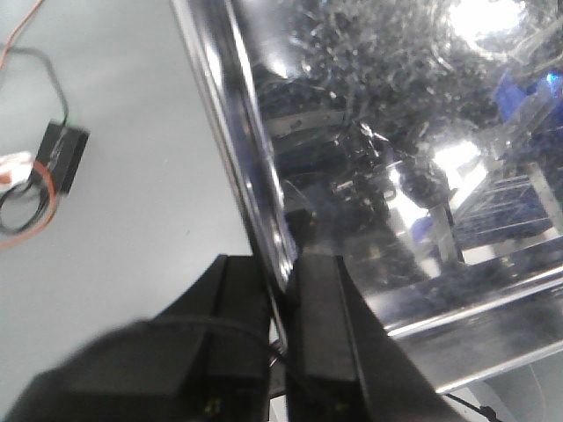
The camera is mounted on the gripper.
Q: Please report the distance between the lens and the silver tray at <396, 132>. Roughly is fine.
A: 0.16 metres
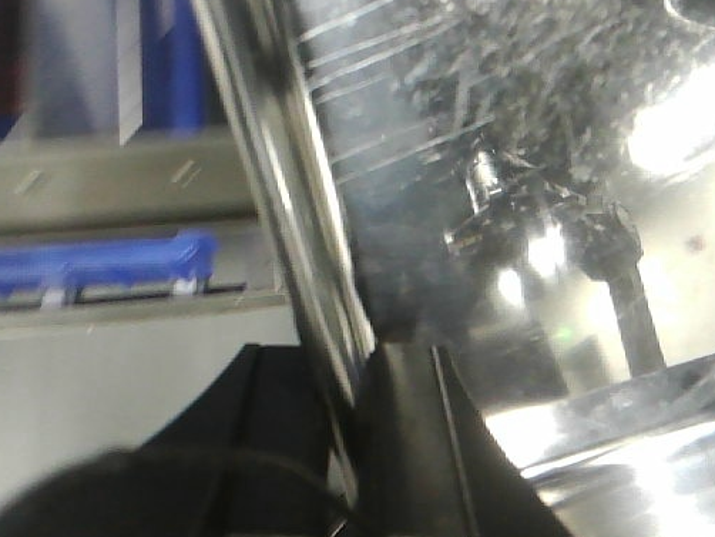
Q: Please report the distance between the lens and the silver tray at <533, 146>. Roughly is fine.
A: 0.18 metres
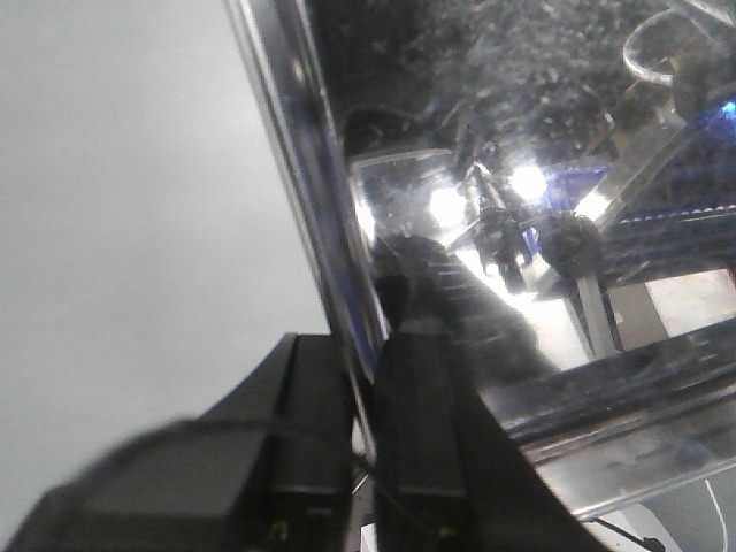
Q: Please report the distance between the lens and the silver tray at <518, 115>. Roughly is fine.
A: 0.14 metres
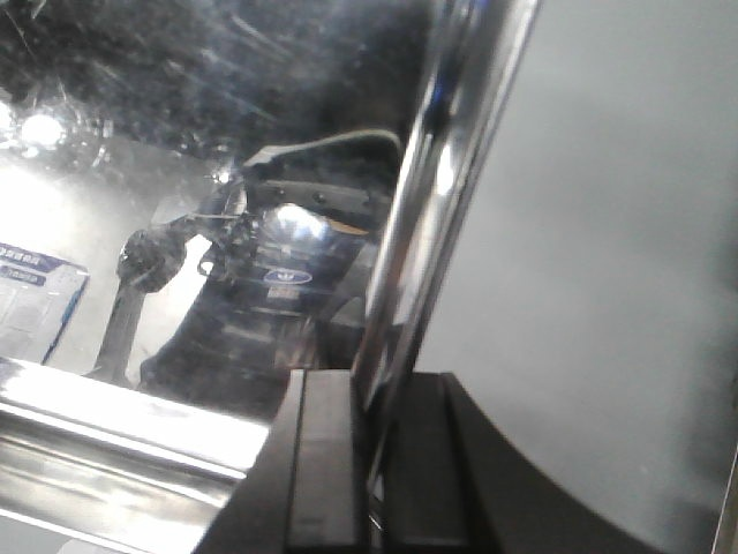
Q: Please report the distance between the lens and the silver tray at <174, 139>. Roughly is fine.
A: 0.17 metres
